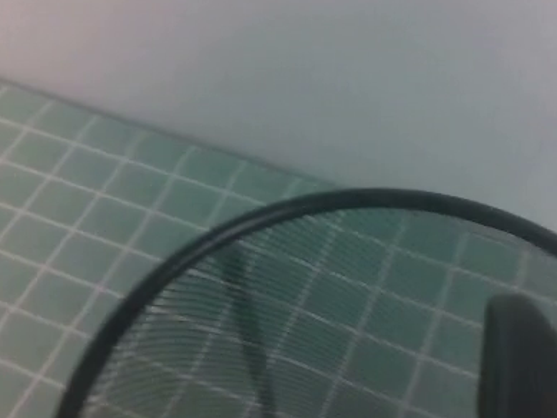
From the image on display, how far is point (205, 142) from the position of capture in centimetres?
73.2

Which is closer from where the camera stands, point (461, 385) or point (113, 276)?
point (461, 385)

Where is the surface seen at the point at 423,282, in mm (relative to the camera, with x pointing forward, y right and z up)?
(652, 109, -56)

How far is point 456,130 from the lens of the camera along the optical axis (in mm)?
578

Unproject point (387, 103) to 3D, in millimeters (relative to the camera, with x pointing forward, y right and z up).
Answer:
(587, 74, 72)

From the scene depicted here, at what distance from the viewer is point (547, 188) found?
58.5cm

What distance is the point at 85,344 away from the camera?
2.121 feet

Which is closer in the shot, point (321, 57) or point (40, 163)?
point (321, 57)

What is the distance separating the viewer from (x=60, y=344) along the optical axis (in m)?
0.648

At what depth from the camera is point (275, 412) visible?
59.6 cm

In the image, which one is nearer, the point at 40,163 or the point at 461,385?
the point at 461,385

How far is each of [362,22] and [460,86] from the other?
0.074 meters

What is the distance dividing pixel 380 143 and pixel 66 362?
0.275m

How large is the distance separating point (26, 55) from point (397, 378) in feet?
1.327

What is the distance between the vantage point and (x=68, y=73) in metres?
0.733

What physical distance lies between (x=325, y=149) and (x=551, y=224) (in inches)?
6.93

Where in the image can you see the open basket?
(234,258)

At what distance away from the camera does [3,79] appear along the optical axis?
79.7cm
